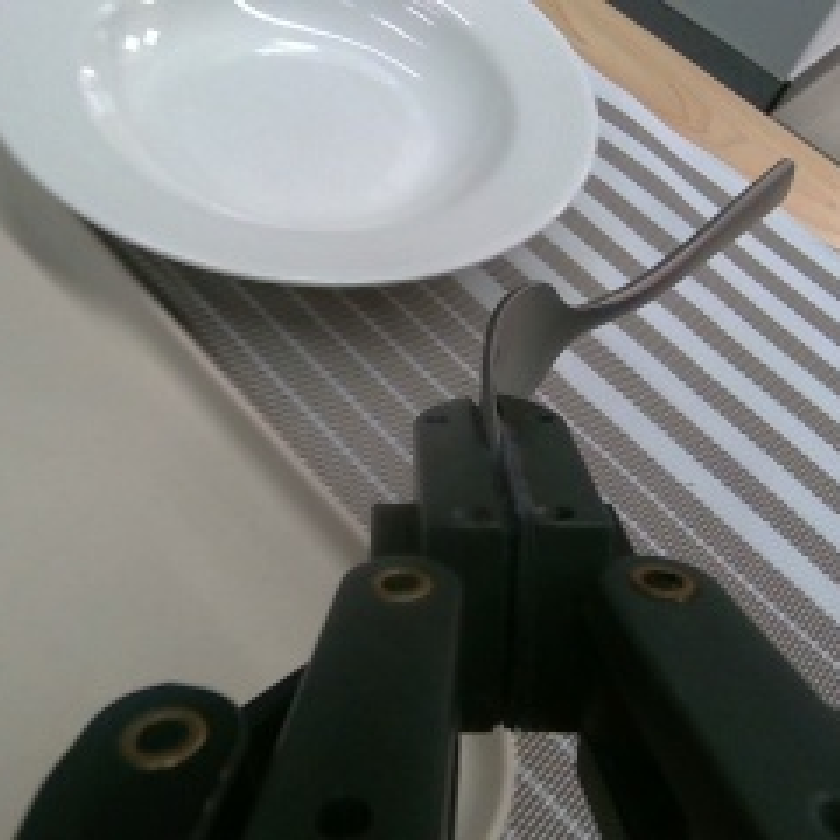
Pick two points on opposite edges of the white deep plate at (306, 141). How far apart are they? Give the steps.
Physical size ≈ 18.6 cm
Edges: (5, 143), (593, 143)
Size in the image = 593 - 5 = 588 px
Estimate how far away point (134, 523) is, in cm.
19.7
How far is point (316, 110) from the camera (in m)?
0.286
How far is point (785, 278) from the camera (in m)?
0.301
